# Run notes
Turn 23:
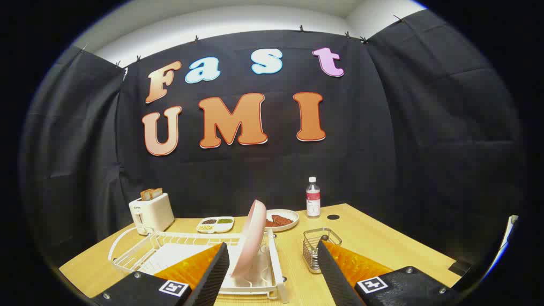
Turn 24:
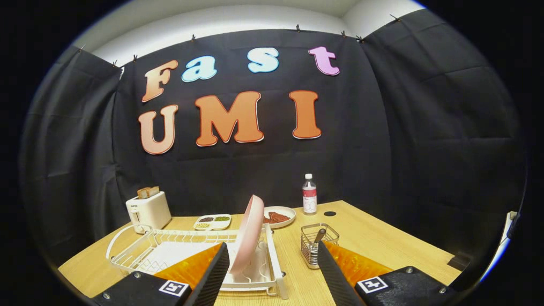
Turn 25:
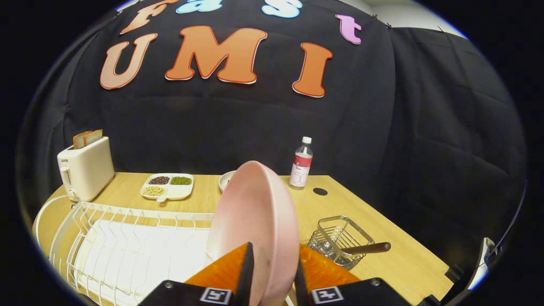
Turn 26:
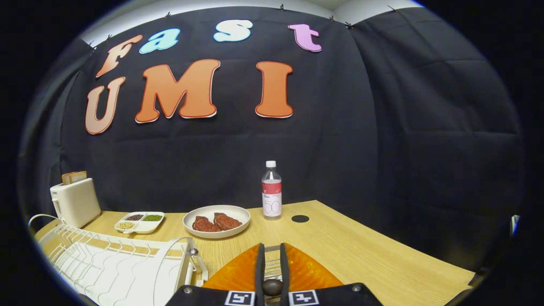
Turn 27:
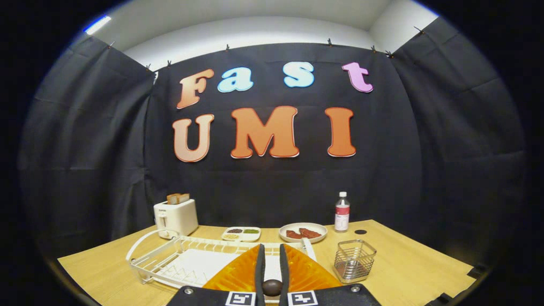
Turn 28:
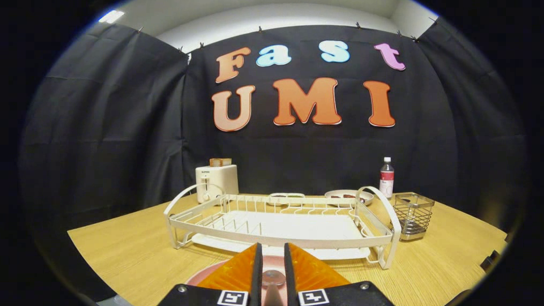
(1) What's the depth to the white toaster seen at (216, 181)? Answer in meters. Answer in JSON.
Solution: {"answer_m": 0.584}
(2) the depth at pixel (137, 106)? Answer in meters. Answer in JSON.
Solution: {"answer_m": 0.723}
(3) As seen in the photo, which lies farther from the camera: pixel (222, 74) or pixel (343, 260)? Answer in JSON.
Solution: {"answer": "pixel (222, 74)"}
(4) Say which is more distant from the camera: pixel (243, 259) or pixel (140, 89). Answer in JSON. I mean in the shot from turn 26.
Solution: {"answer": "pixel (140, 89)"}
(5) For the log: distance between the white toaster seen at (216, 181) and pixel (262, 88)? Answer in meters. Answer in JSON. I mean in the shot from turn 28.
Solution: {"answer_m": 0.618}
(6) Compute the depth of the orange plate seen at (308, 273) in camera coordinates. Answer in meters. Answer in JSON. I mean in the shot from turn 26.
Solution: {"answer_m": 0.082}
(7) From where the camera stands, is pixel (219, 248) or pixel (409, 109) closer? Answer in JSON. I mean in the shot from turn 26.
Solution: {"answer": "pixel (219, 248)"}
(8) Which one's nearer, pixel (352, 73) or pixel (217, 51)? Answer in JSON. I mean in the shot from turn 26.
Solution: {"answer": "pixel (217, 51)"}
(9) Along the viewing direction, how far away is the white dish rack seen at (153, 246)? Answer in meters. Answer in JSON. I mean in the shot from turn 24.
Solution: {"answer_m": 0.373}
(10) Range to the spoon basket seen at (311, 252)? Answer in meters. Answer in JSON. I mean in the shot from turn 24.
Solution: {"answer_m": 0.302}
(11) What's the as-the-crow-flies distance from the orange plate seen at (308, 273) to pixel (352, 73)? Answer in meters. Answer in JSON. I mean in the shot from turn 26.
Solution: {"answer_m": 0.958}
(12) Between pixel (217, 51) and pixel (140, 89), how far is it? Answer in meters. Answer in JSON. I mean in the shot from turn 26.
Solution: {"answer_m": 0.363}
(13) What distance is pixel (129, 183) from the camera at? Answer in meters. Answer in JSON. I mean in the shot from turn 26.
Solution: {"answer_m": 0.506}
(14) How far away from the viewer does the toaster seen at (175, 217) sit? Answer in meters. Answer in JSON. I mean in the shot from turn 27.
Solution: {"answer_m": 0.524}
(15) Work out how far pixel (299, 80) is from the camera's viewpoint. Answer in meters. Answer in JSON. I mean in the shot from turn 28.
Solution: {"answer_m": 0.853}
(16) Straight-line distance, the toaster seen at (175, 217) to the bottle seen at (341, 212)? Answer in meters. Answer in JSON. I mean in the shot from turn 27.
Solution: {"answer_m": 0.626}
